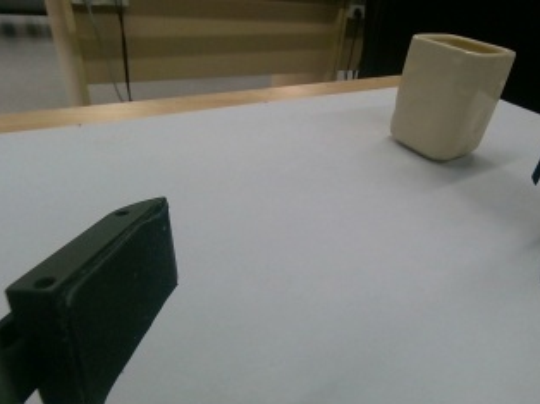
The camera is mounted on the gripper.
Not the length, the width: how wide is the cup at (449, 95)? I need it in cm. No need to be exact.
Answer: 10 centimetres or so.
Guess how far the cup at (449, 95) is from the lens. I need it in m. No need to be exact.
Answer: Approximately 0.34 metres.
